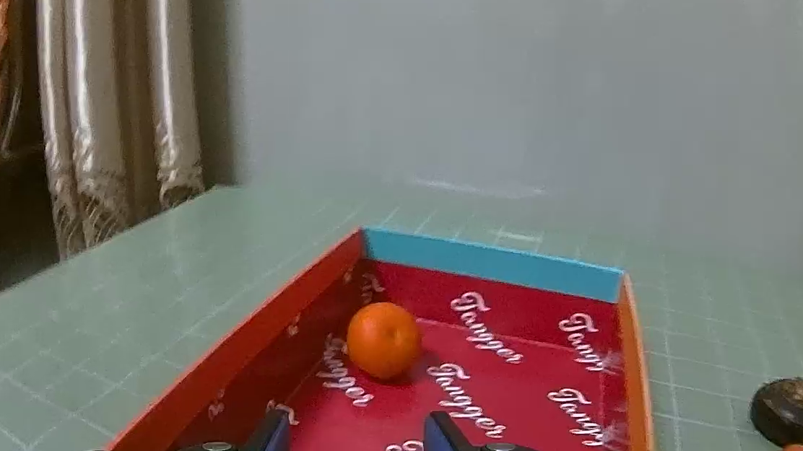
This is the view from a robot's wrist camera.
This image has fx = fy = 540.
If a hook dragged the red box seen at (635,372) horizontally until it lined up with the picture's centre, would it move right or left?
left
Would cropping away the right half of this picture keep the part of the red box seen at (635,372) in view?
no
